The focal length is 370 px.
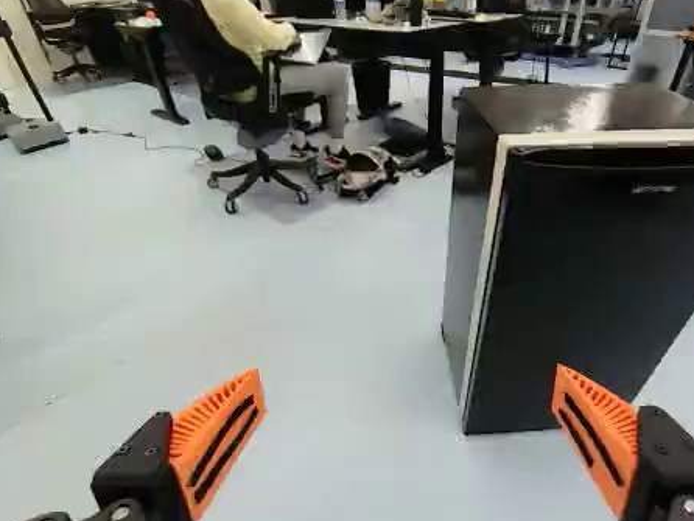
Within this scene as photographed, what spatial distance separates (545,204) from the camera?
0.558 metres

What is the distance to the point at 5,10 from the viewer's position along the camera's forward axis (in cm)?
508.1

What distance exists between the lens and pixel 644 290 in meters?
0.643

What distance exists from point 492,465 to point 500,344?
0.389 meters

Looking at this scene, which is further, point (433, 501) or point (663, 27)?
point (663, 27)

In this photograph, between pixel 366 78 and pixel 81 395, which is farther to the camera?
pixel 366 78

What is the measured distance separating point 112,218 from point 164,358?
49.23 inches

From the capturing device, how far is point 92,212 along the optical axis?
236.3cm

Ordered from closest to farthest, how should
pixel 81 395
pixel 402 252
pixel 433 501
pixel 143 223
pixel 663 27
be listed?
pixel 433 501, pixel 81 395, pixel 402 252, pixel 143 223, pixel 663 27

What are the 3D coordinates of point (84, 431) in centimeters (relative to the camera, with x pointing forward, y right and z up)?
(115.0, -74.6, -49.7)

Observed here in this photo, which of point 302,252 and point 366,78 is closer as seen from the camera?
point 302,252

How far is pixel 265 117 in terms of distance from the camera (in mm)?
1988

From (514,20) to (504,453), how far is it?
2.391m

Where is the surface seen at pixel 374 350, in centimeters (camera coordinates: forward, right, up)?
(125.9, 9.5, -31.2)

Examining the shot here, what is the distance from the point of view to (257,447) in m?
1.029

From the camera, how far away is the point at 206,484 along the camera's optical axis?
134mm

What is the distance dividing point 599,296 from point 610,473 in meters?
0.680

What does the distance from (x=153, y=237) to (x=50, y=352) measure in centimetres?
75.5

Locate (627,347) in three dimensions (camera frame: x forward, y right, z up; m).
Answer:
(0.737, 0.635, -0.195)

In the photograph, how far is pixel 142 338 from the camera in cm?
145.2

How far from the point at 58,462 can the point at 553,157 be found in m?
1.408

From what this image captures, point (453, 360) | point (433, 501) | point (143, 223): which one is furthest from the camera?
point (143, 223)

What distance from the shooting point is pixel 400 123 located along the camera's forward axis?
3271mm
